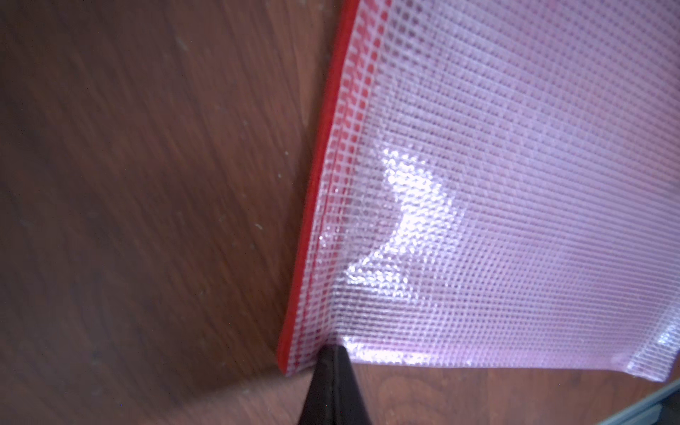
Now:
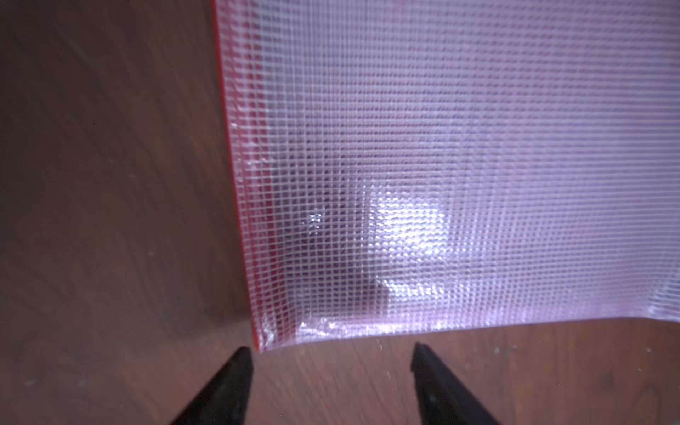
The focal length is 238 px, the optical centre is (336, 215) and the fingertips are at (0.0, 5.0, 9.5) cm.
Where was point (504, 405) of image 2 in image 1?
[480, 415]
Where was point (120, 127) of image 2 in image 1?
out of view
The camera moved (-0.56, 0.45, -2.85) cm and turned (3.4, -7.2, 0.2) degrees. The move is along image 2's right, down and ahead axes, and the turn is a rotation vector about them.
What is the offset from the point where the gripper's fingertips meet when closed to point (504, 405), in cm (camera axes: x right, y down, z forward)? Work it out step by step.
Same point in image 1: (480, 415)
Lens distortion: small
With the camera's turn undone = (480, 415) rotated by (-3.4, 7.2, -0.2) degrees = (536, 461)
Disparity in y = 461 - 405 = 56 px
Pixels from centre = 461 - 215 = 246 px
Depth = (focal length * move down - pixels from centre * move ahead) / disparity = (238 * 0.45 - 246 * (-2.85)) / 56 = (107.1 - (-701.1)) / 56 = 808.2 / 56 = 14.4 cm
Right of the camera ≈ 10.3 cm
Down from the camera ≈ 10.8 cm
From the fingertips = (right, down, depth) - fingertips = (10.3, 10.8, 14.4) - (0.0, 5.0, 9.5) = (10.3, 5.8, 4.9) cm
Between the fingers? no
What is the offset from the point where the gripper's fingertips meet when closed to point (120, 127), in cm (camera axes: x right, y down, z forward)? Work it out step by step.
Same point in image 1: out of view, so can't triangulate
Depth ≈ 8.8 cm
Right of the camera ≈ -8.0 cm
Down from the camera ≈ -3.1 cm
From the fingertips = (right, down, depth) - fingertips = (-8.0, -3.1, 8.8) - (0.0, 5.0, 9.5) = (-8.0, -8.1, -0.7) cm
Between the fingers? no
